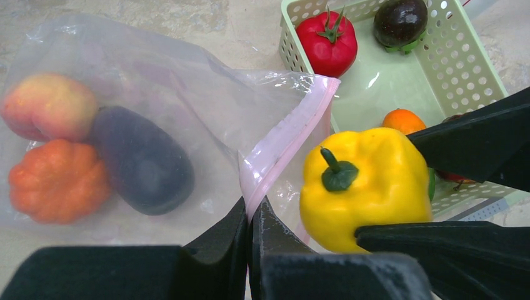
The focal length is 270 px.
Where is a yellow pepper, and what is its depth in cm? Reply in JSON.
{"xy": [365, 187], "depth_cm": 13.9}
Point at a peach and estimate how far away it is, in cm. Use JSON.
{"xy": [49, 112], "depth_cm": 24.7}
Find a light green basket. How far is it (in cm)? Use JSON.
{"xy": [439, 81], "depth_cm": 36.6}
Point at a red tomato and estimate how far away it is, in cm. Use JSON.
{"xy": [328, 40], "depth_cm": 29.7}
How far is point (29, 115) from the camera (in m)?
0.243
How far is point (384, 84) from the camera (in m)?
0.372
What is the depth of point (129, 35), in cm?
33.7
